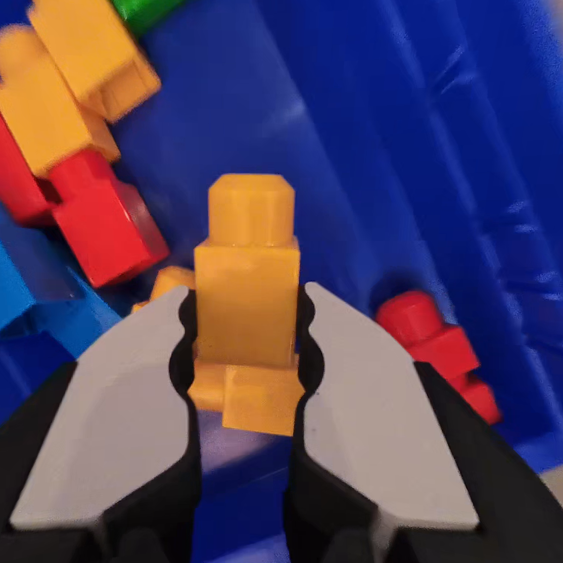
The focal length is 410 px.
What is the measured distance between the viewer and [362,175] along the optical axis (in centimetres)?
20.1

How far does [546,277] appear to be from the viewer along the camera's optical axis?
0.430 ft

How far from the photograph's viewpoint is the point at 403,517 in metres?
0.060

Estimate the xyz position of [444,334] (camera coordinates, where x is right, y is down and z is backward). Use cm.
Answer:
(6.8, 2.3, -17.7)

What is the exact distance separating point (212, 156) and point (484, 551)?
0.188 m

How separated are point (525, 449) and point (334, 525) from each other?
133mm

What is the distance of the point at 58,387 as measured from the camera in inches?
3.17

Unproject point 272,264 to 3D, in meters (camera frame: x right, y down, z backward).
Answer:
(-0.003, -0.004, -0.121)

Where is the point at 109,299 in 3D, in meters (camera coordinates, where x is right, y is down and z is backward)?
(-0.081, 0.009, -0.184)

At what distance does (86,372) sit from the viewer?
85 millimetres

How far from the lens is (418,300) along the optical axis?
0.594 feet

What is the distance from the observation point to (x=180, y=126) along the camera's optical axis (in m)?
0.203

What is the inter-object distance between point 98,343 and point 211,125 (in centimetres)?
14.1

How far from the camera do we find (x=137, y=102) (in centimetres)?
19.8

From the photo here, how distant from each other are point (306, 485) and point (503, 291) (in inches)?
4.79

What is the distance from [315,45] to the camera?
197mm
